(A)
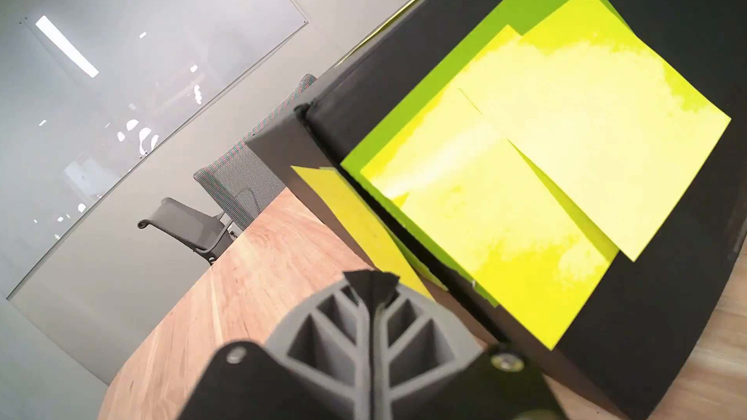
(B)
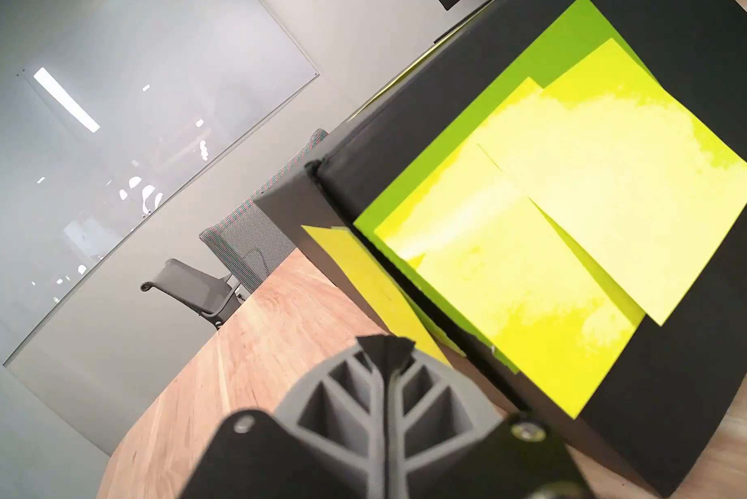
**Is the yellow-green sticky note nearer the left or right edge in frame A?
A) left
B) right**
B

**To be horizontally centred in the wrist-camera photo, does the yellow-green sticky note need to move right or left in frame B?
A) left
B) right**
A

